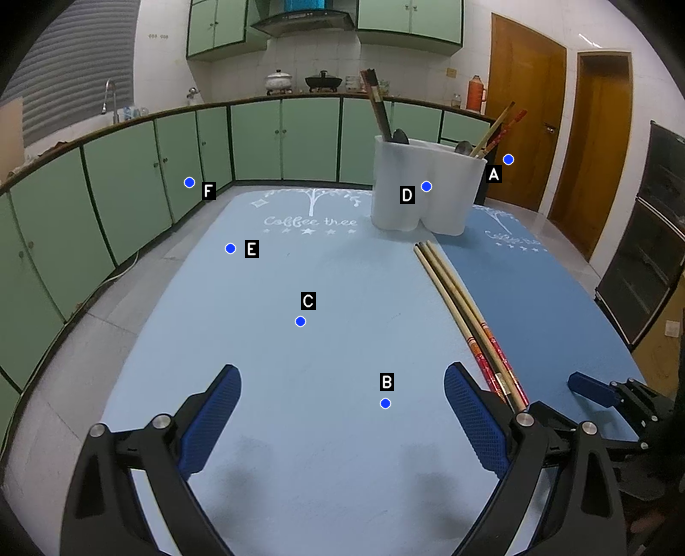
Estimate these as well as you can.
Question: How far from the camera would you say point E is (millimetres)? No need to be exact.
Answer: 300

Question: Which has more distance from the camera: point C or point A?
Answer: point A

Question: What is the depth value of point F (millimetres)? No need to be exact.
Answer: 1446

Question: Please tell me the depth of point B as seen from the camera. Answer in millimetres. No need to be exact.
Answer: 163

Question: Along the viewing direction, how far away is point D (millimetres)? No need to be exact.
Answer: 314

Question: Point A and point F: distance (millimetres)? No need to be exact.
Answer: 2790

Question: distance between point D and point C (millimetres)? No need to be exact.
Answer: 239

